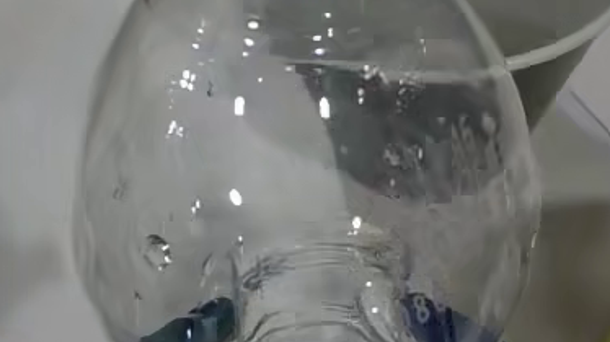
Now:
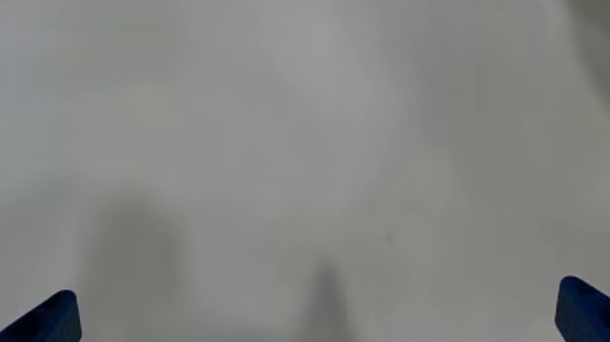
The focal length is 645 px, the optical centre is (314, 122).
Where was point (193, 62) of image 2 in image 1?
out of view
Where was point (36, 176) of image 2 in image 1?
out of view
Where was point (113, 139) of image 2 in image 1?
out of view
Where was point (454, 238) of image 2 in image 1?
out of view
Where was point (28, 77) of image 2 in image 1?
out of view
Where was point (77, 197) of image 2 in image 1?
out of view
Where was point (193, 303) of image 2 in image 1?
out of view
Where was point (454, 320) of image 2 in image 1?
out of view
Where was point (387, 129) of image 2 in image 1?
out of view
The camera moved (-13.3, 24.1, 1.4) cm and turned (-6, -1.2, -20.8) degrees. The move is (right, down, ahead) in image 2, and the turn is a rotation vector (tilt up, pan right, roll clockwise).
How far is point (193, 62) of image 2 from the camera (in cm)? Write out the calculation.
Same point in image 1: out of view, so can't triangulate
Depth by eye ≈ 38.9 cm
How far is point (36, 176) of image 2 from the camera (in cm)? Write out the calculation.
Same point in image 1: out of view, so can't triangulate
Depth by eye ≈ 35.8 cm
